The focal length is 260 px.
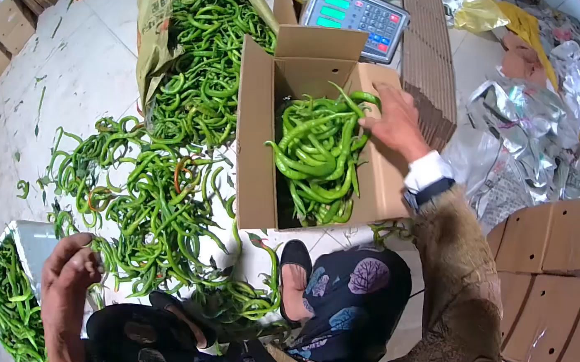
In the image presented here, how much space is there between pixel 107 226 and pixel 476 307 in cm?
95.1

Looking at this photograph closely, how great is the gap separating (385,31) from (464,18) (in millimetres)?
1088

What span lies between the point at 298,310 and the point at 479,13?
5.601ft

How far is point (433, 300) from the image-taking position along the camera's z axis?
0.27 m

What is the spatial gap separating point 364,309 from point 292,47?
479 millimetres

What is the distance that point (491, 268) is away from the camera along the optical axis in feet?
0.73

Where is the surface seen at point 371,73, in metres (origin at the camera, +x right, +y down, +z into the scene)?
(0.177, -0.239, 0.508)

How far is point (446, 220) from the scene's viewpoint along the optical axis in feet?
0.90

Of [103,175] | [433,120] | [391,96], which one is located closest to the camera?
[391,96]

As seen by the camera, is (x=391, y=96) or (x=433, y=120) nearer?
(x=391, y=96)

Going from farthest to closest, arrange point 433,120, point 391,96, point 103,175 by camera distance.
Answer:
point 103,175
point 433,120
point 391,96

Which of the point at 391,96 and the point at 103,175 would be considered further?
the point at 103,175

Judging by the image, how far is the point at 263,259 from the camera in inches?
28.28

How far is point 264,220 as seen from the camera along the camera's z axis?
1.331 ft

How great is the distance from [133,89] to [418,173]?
1.00 meters

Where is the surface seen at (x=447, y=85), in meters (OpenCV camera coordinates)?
(0.355, -0.219, 0.469)

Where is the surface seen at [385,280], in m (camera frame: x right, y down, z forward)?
(0.129, 0.137, 0.313)

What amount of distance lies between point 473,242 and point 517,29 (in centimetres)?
218.9

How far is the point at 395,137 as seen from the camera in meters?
0.34

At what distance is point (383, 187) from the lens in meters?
0.45

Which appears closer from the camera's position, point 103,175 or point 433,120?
point 433,120

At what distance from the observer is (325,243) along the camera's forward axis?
2.488ft

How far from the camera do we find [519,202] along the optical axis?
1.949 ft
